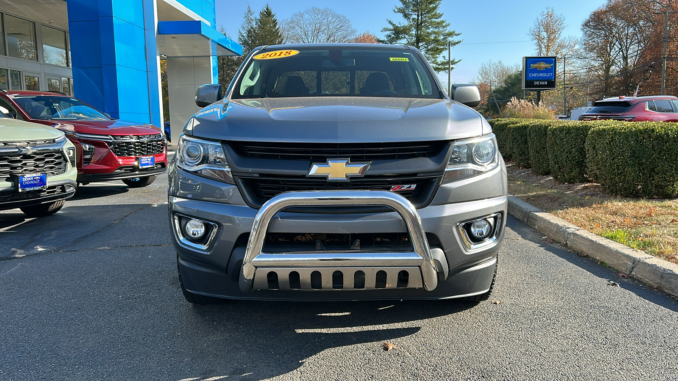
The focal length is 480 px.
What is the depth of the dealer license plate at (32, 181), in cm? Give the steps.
Edge pixels: (18, 184), (46, 180)
Actual span ≈ 31.1 cm
Span in pixels = √((46 - 18)² + (184 - 180)²) = 28 px
Distance = focal length × actual span / span in pixels = 480 × 31.1 / 28 = 533.1 cm
